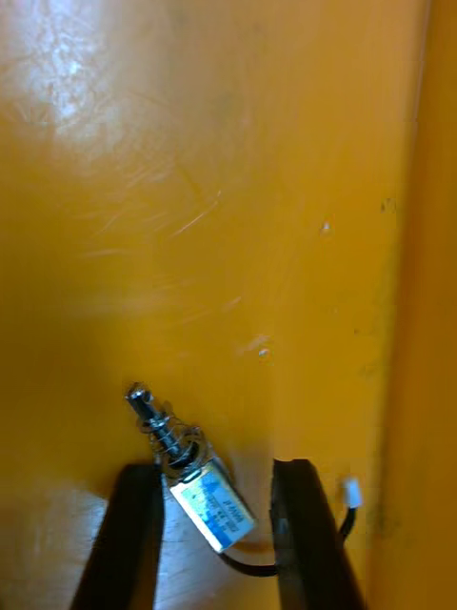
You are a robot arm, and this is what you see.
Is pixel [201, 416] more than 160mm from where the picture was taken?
no
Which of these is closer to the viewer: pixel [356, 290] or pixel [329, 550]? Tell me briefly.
Of pixel [356, 290] and pixel [329, 550], the lower depth value goes to pixel [329, 550].
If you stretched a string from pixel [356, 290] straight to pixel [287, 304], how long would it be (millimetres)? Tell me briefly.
distance from pixel [356, 290] to pixel [287, 304] is roughly 25mm
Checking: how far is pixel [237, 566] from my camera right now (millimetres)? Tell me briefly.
The camera sees pixel [237, 566] at a depth of 122mm.
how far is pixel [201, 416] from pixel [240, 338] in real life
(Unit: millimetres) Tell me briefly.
Pixel [201, 416] lies at a distance from pixel [240, 338] of about 25mm.
